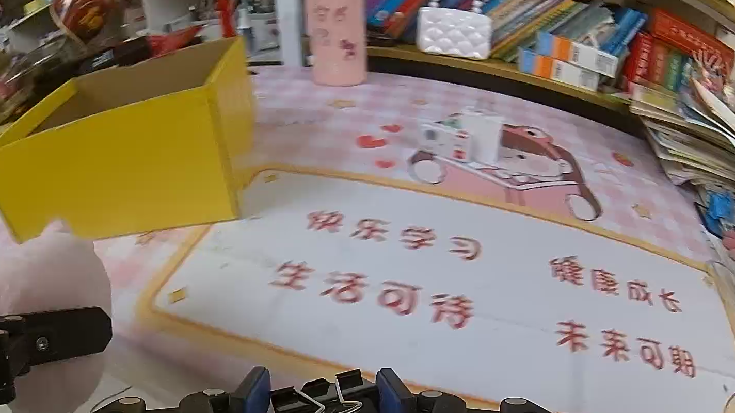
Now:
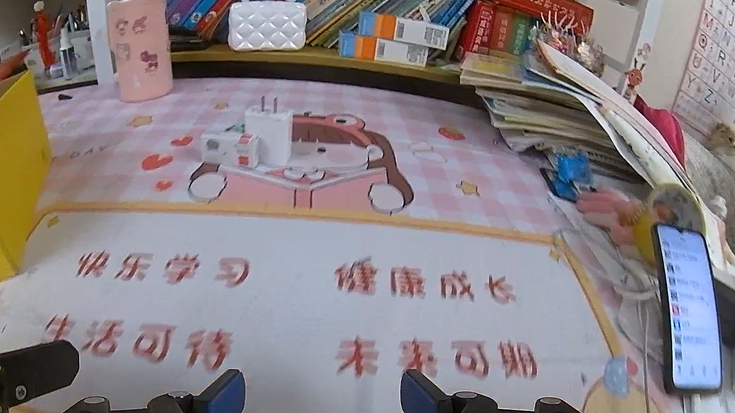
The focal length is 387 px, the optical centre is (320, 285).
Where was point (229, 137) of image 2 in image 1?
[448, 130]
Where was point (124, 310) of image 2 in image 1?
[365, 265]
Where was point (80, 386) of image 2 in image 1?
[324, 327]
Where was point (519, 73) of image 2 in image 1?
[678, 109]
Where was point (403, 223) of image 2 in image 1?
[596, 232]
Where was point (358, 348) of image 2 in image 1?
[573, 329]
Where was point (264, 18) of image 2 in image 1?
[452, 25]
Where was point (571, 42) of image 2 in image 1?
[718, 82]
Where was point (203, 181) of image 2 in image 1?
[423, 166]
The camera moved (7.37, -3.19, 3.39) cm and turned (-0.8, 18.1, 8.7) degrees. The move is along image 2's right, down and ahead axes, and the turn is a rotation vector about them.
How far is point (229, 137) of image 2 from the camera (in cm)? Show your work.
In image 1: (448, 130)
Lens distortion: too large to triangulate
Estimated depth ≈ 33.7 cm
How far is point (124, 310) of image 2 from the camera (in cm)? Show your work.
In image 1: (365, 265)
Lens distortion: too large to triangulate
Estimated depth ≈ 23.2 cm
